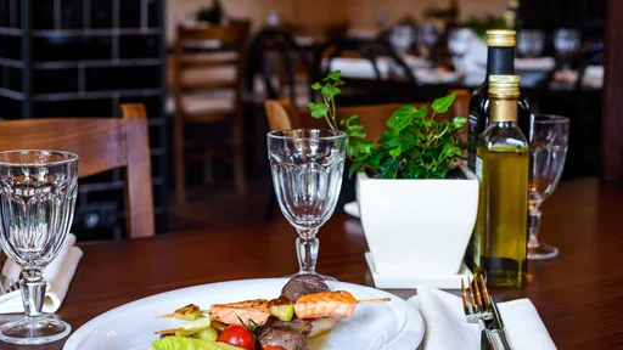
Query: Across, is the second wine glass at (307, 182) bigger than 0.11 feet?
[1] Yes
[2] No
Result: 1
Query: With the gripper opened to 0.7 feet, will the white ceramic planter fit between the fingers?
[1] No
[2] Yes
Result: 2
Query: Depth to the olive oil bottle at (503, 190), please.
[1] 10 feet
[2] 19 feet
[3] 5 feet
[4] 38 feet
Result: 3
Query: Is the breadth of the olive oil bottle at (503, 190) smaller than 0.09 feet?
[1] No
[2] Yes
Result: 1
